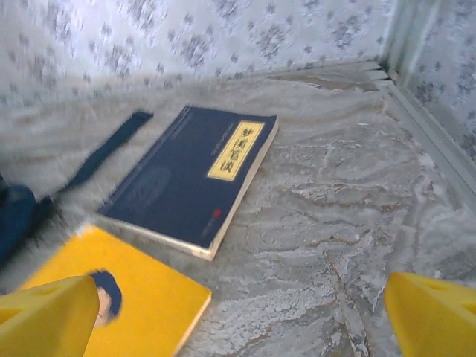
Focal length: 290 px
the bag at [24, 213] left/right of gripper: Left
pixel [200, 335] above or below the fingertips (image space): Below
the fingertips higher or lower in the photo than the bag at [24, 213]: Lower
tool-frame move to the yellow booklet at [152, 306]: Left by 0.06 metres; down by 0.10 metres; forward by 0.08 metres
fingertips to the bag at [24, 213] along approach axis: 0.16 metres
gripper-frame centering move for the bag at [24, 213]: Left by 0.20 metres; down by 0.07 metres
